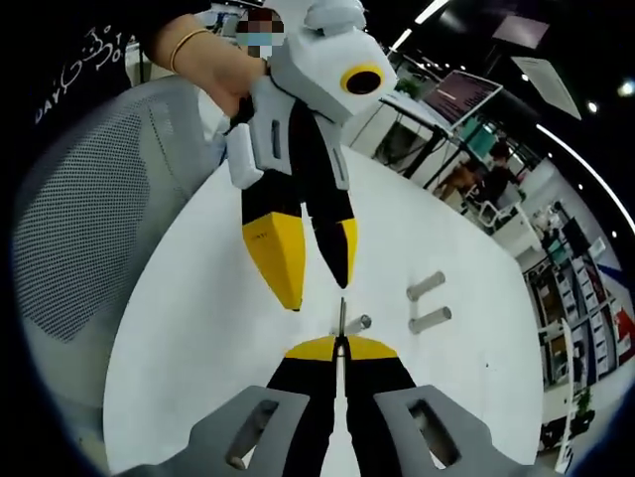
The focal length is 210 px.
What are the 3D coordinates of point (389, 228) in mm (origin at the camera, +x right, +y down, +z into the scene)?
(109, -27, 379)

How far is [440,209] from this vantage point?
541mm

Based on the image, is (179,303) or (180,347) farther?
(179,303)

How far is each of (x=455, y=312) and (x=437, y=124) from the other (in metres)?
0.472

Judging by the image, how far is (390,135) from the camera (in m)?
1.948

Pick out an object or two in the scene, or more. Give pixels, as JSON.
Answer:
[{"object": "thin cotter pin", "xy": [341, 316]}, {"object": "mesh office chair", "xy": [110, 230]}]

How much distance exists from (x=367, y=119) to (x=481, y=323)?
194.2 cm

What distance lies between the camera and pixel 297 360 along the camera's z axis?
0.080 meters

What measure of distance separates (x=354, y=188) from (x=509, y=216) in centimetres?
348.7

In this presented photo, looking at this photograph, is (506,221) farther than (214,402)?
Yes

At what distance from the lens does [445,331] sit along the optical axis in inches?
11.63

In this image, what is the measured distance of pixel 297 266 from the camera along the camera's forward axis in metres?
0.100

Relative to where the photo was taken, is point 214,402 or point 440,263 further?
point 440,263

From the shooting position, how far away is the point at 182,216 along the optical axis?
0.721 ft

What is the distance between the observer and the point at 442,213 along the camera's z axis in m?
0.533

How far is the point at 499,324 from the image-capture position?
38.1cm

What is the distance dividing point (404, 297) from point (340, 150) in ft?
0.779

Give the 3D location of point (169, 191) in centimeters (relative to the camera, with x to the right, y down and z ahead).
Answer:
(-23.7, -7.6, 23.4)
